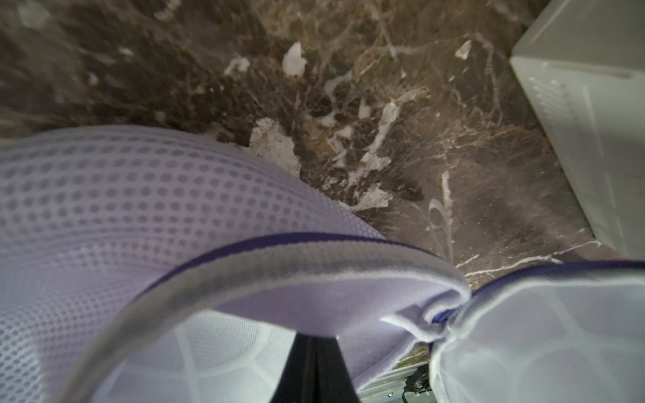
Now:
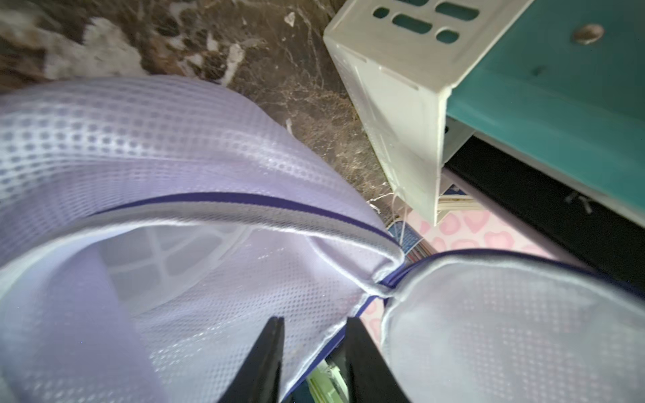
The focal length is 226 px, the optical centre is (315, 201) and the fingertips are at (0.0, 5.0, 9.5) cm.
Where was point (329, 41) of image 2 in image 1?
[526, 62]
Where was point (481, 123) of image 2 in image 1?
out of view
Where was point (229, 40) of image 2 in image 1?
[383, 101]
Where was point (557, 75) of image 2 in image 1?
out of view
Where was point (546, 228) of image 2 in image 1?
out of view
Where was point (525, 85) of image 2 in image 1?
out of view
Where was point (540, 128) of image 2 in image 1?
out of view
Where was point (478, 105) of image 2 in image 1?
out of view
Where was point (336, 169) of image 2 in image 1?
[504, 220]
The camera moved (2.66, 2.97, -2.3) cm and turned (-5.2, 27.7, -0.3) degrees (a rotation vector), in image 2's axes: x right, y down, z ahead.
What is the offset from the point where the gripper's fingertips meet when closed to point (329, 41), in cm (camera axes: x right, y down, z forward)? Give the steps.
In image 1: (526, 62)
Lens distortion: small
Without the rotation = (526, 62) rotated by (5.2, -27.7, 0.3) degrees = (383, 73)
Parallax in x = 383 - 329 = 54 px
Pixels from centre = 383 - 315 = 68 px
Depth = (focal length * move right - pixels from centre * move ahead) / parallax = (226 * 2.66 - 68 * (-2.3)) / 54 = (601.16 - (-156.4)) / 54 = 757.56 / 54 = 14.0 cm
Right of the camera ~ 0.9 cm
Down from the camera ~ -9.3 cm
From the fingertips = (right, down, depth) - fingertips = (0.9, -9.3, 14.0) - (0.0, 5.0, 9.5) = (0.9, -14.3, 4.5) cm
Between the fingers? no
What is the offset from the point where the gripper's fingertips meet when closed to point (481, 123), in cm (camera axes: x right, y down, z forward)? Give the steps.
In image 1: out of view, so can't triangulate
Depth ~ 10.0 cm
Right of the camera ~ 7.4 cm
Down from the camera ~ -3.2 cm
From the fingertips = (right, down, depth) - fingertips = (7.4, -3.2, 10.0) - (0.0, 5.0, 9.5) = (7.4, -8.2, 0.5) cm
Between the fingers? no
